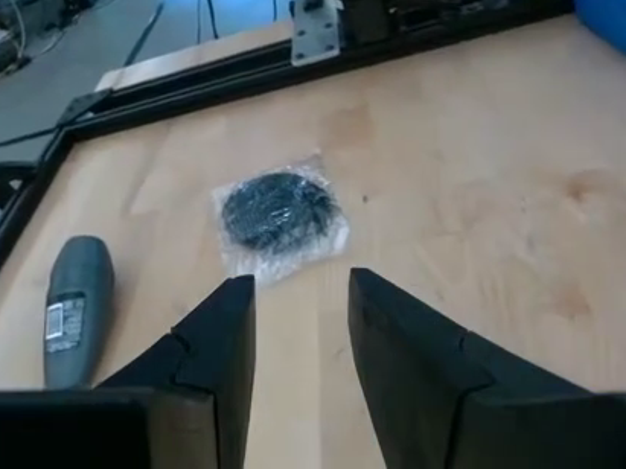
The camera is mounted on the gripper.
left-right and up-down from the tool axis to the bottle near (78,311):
left 13 cm, down 13 cm
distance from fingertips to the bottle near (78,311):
26 cm
